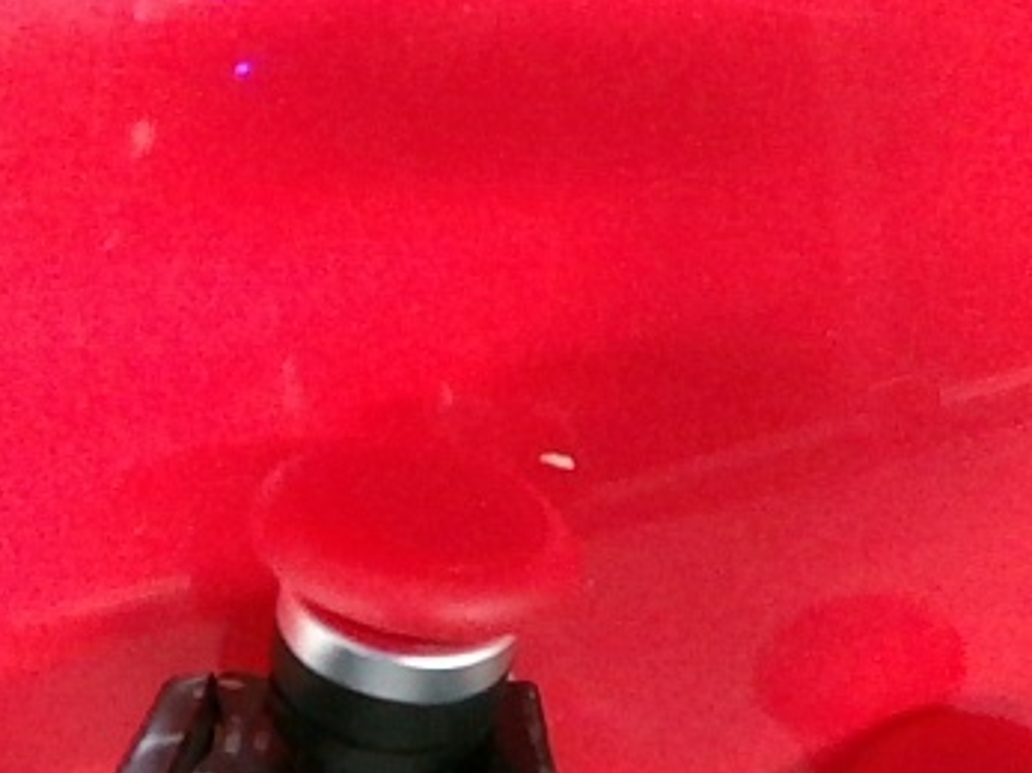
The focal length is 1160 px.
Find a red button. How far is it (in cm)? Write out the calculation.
Location: (411, 542)
Edge pixels: (257, 544), (572, 544)
Apparent span = 572 - 257 = 315 px
Actual span ≈ 4.0 cm
Depth = focal length × actual span / apparent span = 1160 × 4.0 / 315 = 14.7 cm
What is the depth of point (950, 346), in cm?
17.3
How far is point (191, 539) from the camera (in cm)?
17.1
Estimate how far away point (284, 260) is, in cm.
15.7
